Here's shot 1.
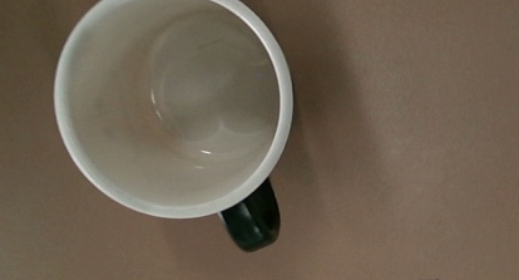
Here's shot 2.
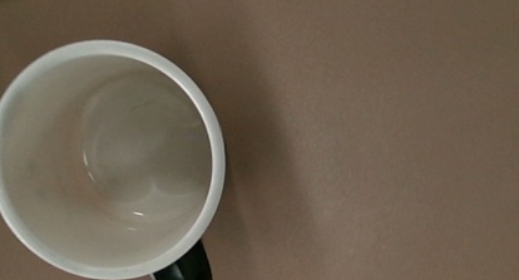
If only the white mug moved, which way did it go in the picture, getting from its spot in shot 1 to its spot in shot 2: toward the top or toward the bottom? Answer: Toward the bottom.
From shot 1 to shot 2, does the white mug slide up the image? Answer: No.
